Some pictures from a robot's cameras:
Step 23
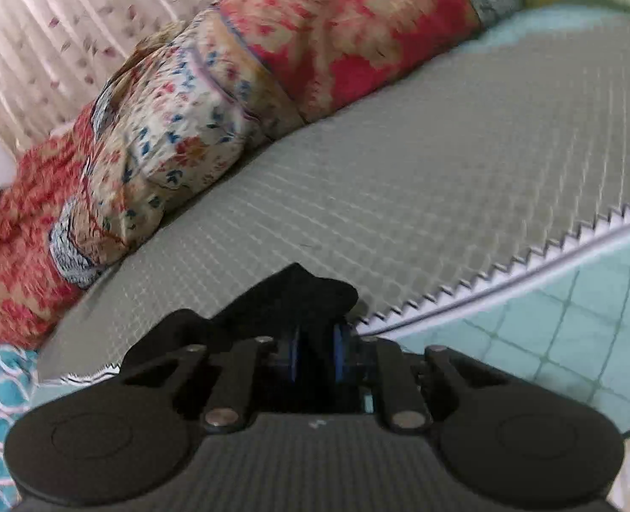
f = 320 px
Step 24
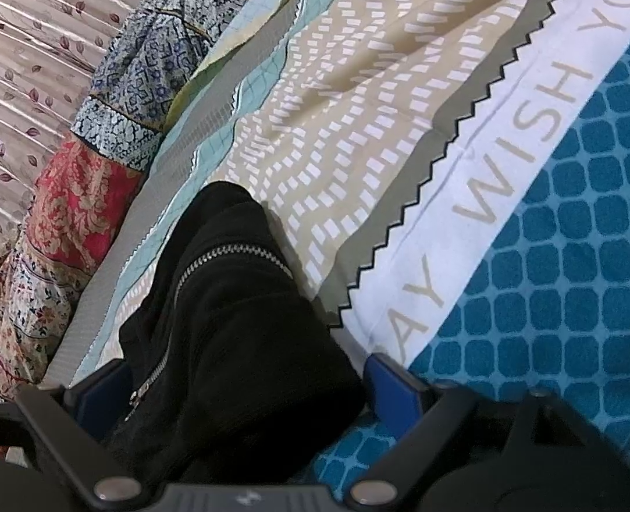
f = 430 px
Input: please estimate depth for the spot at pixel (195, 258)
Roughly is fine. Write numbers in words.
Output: Seven inches.
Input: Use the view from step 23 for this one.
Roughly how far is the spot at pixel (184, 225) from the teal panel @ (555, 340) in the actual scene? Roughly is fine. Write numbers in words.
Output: Thirteen inches.
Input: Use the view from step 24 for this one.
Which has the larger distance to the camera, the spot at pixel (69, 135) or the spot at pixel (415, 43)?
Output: The spot at pixel (69, 135).
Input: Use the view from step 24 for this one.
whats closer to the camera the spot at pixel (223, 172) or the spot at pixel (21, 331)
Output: The spot at pixel (223, 172).
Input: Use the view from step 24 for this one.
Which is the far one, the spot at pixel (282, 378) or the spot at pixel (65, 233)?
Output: The spot at pixel (65, 233).
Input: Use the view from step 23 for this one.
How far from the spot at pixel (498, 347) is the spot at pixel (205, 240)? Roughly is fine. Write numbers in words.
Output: Ten inches.
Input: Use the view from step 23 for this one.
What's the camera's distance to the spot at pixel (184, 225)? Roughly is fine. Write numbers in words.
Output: Thirteen inches.
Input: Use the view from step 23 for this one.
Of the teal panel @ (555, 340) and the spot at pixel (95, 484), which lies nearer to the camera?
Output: The spot at pixel (95, 484).
